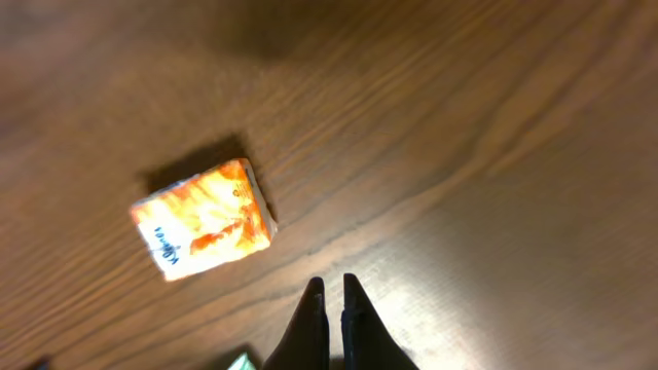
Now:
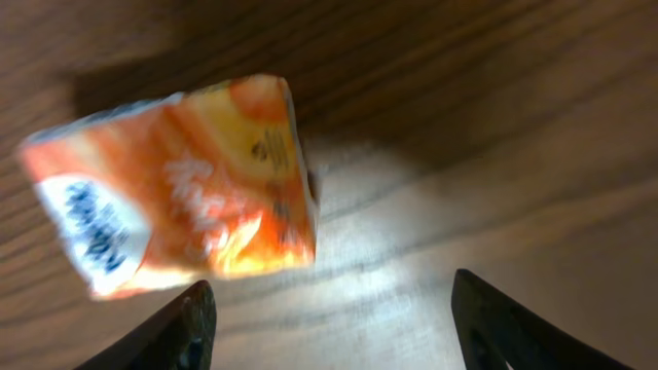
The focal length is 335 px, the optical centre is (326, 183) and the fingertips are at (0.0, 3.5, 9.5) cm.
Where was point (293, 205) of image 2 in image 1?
[257, 217]
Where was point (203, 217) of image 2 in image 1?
[214, 229]
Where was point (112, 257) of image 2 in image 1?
[173, 258]
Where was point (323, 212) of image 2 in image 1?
[281, 223]
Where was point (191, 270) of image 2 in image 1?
[212, 258]
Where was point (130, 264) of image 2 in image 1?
[182, 260]
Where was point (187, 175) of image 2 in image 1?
[205, 210]
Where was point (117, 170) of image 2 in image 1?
[173, 213]
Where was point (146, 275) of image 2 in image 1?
[190, 264]
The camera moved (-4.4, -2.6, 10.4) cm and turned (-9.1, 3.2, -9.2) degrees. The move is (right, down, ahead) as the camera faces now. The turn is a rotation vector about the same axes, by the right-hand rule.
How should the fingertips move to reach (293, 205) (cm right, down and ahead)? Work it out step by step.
In image 1: (257, 217)
Lens distortion: small
Corrected for the turn = (257, 217) rotated by (9.1, -3.2, 9.2) degrees = (237, 151)
Parallax in x = 237 - 293 = -56 px
Pixels from centre = 237 - 326 = -89 px
Depth = (focal length × move right - pixels from centre × move ahead) / parallax = (335 × (-4.4) - (-89) × 10.4) / (-56) = (-1474 - (-925.6)) / (-56) = -548.4 / (-56) = 9.8 cm
Right of the camera = (x - centre x) × depth / focal length = (293 - 326) × 9.8 / 335 = -1.0 cm
Down from the camera = (y - centre y) × depth / focal length = (205 - 183) × 9.8 / 335 = 0.6 cm
Offset = (right, down, depth) - fingertips = (-1.0, 0.6, 9.8) - (0.0, 3.5, 9.5) = (-1.0, -2.9, 0.3) cm
Between the fingers? no
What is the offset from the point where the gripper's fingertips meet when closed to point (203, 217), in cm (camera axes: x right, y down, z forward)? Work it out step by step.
In image 1: (214, 229)
Lens distortion: small
Corrected for the turn = (214, 229) rotated by (9.1, -3.2, 9.2) degrees = (192, 156)
Parallax in y = 156 - 217 = -61 px
Pixels from centre = 156 - 183 = -27 px
Depth = (focal length × move down - pixels from centre × move ahead) / parallax = (335 × (-2.6) - (-27) × 10.4) / (-61) = (-871 - (-280.8)) / (-61) = -590.2 / (-61) = 9.7 cm
Right of the camera = (x - centre x) × depth / focal length = (203 - 326) × 9.7 / 335 = -3.6 cm
Down from the camera = (y - centre y) × depth / focal length = (217 - 183) × 9.7 / 335 = 1.0 cm
Offset = (right, down, depth) - fingertips = (-3.6, 1.0, 9.7) - (0.0, 3.5, 9.5) = (-3.6, -2.5, 0.2) cm
Between the fingers? no
